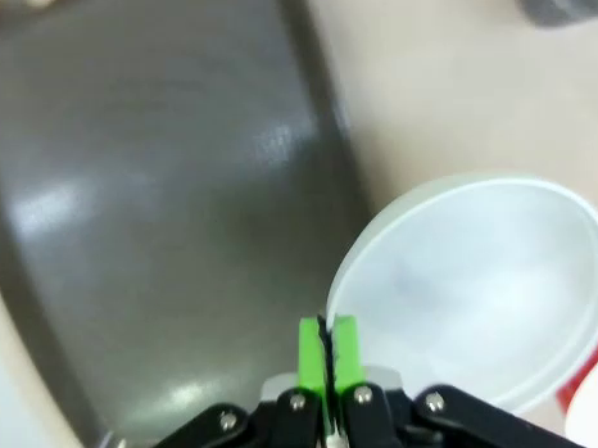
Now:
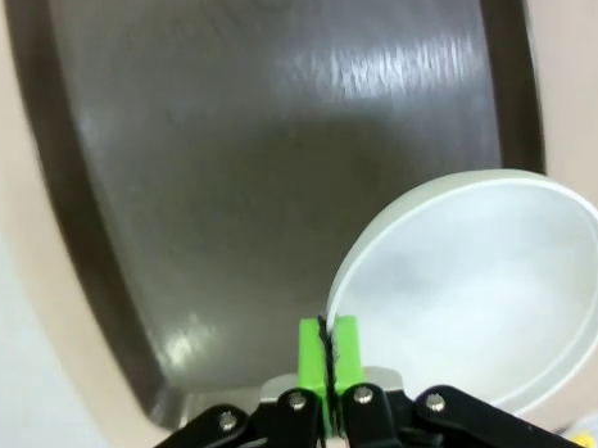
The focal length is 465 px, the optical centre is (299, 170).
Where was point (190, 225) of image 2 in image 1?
[99, 312]
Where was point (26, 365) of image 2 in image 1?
[3, 415]
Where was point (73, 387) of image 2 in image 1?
[40, 435]
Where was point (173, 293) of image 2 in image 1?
[97, 365]
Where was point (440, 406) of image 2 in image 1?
on the gripper
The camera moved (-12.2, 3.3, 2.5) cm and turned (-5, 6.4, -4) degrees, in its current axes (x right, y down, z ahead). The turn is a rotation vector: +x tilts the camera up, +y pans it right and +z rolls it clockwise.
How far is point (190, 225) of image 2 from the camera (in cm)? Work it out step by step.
Match in image 1: (99, 312)
Lens distortion: too large to triangulate
Depth ≈ 27.3 cm
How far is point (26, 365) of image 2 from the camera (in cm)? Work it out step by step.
Match in image 1: (3, 415)
Lens distortion: too large to triangulate
Depth ≈ 29.1 cm
